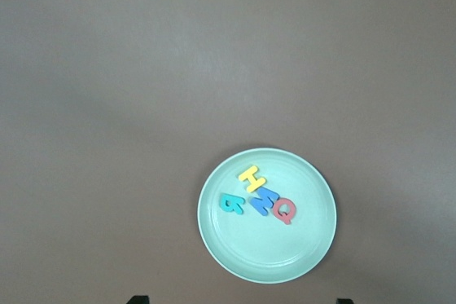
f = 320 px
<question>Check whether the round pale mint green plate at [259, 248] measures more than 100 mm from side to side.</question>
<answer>Yes.</answer>
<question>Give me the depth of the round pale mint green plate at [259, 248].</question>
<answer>48.2 cm.</answer>
